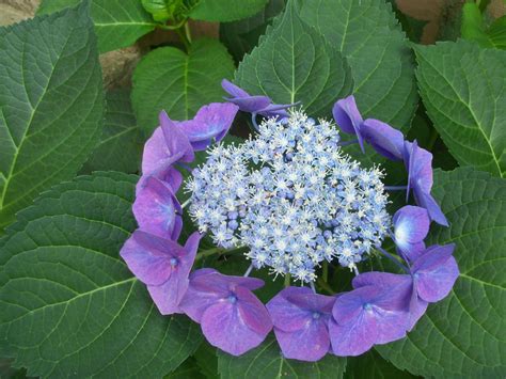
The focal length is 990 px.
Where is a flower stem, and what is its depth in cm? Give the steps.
Pixel: (218, 252)
Edges: (195, 256), (246, 248)
Apparent size = √((246 - 195)² + (256 - 248)²) = 52 px
Actual size ≈ 2.2 cm
Depth = focal length × actual size / apparent size = 990 × 2.2 / 52 = 41.9 cm
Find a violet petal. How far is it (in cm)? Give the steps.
Pixel: (149, 256)
Edges: (124, 245), (173, 269)
Apparent size = √((173 - 124)² + (269 - 245)²) = 55 px
Actual size ≈ 2.2 cm
Depth = focal length × actual size / apparent size = 990 × 2.2 / 55 = 39.6 cm
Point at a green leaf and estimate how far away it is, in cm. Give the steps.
Pixel: (179, 81)
Edges: (133, 107), (227, 53)
Apparent size = √((227 - 133)² + (107 - 53)²) = 108 px
Actual size ≈ 6.2 cm
Depth = focal length × actual size / apparent size = 990 × 6.2 / 108 = 56.8 cm
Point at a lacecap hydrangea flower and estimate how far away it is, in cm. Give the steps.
Pixel: (287, 227)
Edges: (137, 189), (457, 272)
Apparent size = √((457 - 137)² + (272 - 189)²) = 331 px
Actual size ≈ 13.1 cm
Depth = focal length × actual size / apparent size = 990 × 13.1 / 331 = 39.2 cm
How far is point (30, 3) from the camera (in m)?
0.648
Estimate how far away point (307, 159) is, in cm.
39.7
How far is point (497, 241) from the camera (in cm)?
42.0
